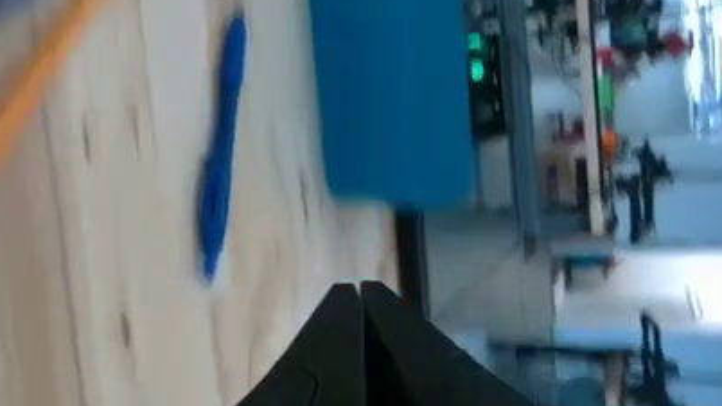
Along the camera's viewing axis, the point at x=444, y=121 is 464 millimetres out.
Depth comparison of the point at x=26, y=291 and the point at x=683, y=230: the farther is the point at x=683, y=230.
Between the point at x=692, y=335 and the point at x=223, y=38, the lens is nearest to the point at x=223, y=38.
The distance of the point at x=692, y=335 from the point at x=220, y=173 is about 3803 millimetres.
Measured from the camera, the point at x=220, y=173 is 275 millimetres away.
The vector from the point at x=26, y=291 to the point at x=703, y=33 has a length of 3751 millimetres.
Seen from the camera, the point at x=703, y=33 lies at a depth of 3284 millimetres.
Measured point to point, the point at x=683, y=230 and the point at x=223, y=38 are 3689 millimetres apart.
